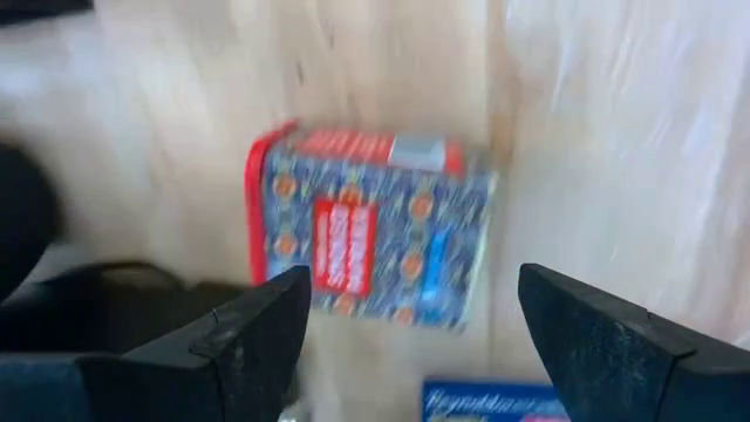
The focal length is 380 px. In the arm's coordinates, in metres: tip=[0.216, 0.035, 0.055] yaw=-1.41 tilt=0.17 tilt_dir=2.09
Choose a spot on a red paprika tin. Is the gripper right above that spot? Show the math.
Red paprika tin: pixel (369, 226)
Where the gripper would land: (417, 248)
Offset right in the picture ≈ -0.016 m
Offset up in the picture ≈ 0.007 m
Picture right, in the arm's axes = (cos(yaw), sin(yaw)) = (cos(-1.41), sin(-1.41)) = (0.160, -0.987)
Picture up, in the arm's axes = (-sin(yaw), cos(yaw)) = (0.987, 0.160)
Move = offset right × picture right + offset up × picture up = -0.016 × (0.160, -0.987) + 0.007 × (0.987, 0.160) = (0.004, 0.017) m
New position = tip + move = (0.216, 0.035) + (0.004, 0.017) = (0.220, 0.052) m
Distance to move = √(0.004² + 0.017²) = 0.017 m
Lined up (within 0.02 m)? 0.017 < 0.02, so yes
